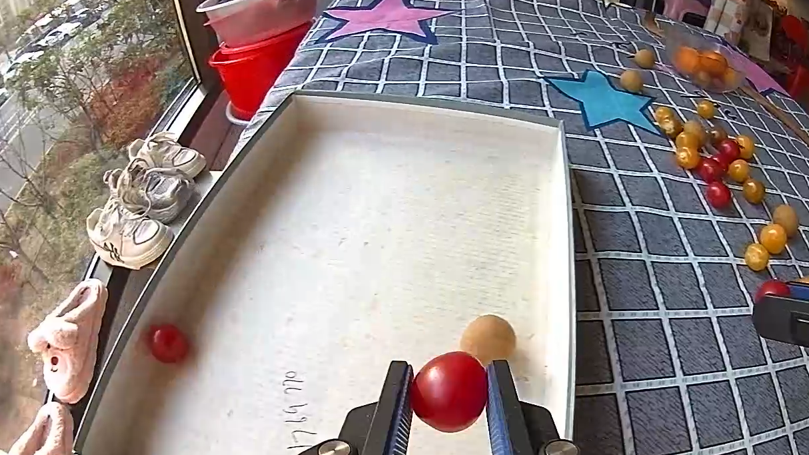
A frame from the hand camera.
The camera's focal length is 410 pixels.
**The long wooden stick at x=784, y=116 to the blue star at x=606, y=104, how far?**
I get 32.4 cm.

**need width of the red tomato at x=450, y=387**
Approximately 2.1 cm.

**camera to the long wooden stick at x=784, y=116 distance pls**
I'd estimate 41.0 cm.

